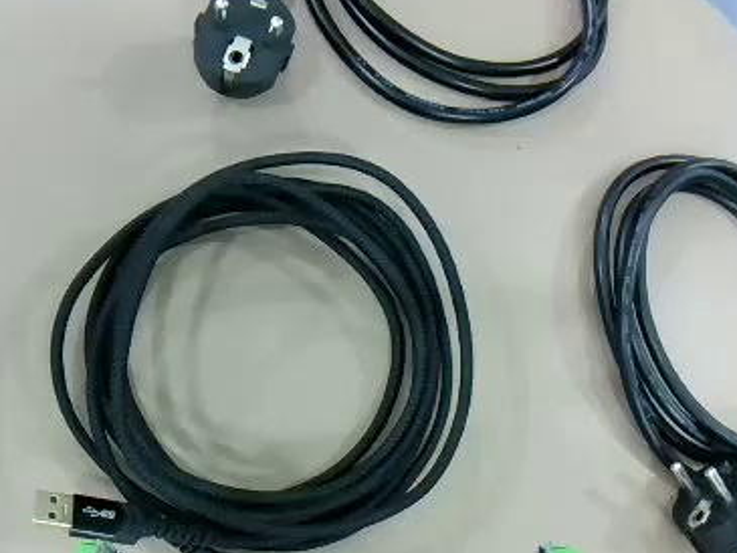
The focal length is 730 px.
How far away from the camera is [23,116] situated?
0.252 m

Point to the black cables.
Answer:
(267, 368)

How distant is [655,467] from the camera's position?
28.3 centimetres

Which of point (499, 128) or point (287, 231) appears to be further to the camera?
point (499, 128)

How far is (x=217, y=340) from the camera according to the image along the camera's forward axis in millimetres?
251

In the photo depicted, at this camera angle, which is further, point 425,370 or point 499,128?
point 499,128

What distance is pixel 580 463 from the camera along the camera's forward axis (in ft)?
0.901

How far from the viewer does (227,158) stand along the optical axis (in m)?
0.267

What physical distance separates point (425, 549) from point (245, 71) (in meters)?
0.180

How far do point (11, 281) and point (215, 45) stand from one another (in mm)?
109

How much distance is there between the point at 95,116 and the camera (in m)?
0.258

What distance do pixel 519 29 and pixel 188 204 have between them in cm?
17.1

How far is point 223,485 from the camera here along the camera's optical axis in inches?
9.00

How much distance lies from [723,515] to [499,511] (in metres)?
0.093

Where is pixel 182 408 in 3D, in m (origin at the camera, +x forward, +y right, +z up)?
(0.243, -0.063, -0.045)

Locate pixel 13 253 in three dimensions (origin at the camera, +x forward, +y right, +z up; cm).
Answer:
(24.0, -12.5, 1.1)

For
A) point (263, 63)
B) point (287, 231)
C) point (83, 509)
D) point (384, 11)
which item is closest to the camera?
point (83, 509)

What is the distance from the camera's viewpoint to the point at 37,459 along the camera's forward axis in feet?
0.742
